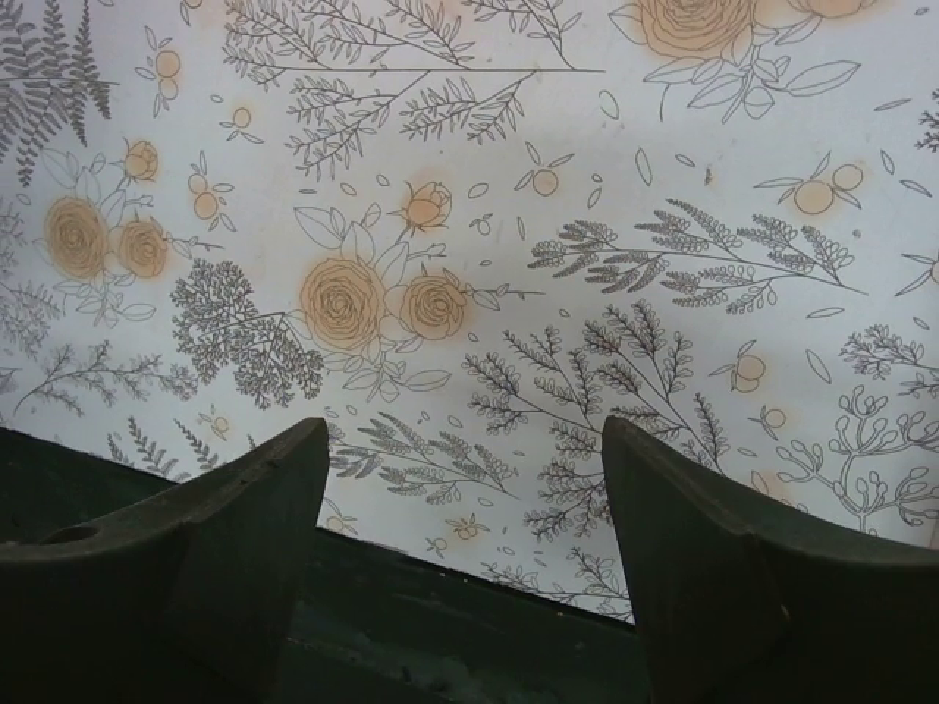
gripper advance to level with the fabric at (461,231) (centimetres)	10.0
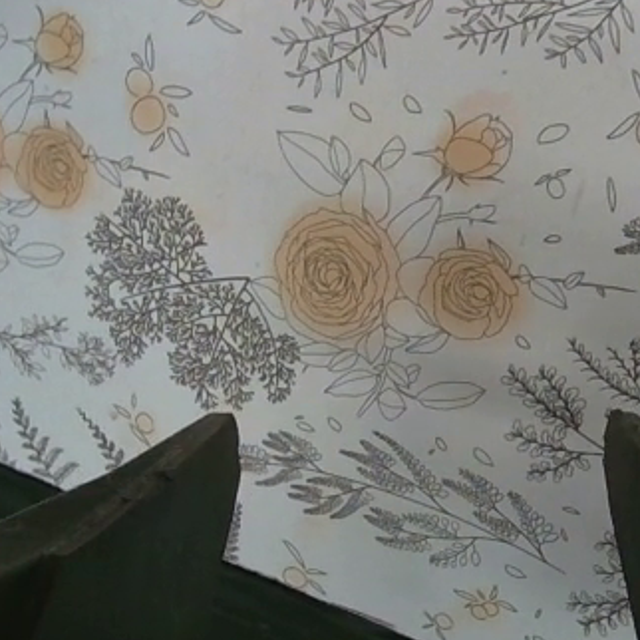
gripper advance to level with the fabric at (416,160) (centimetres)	9.4
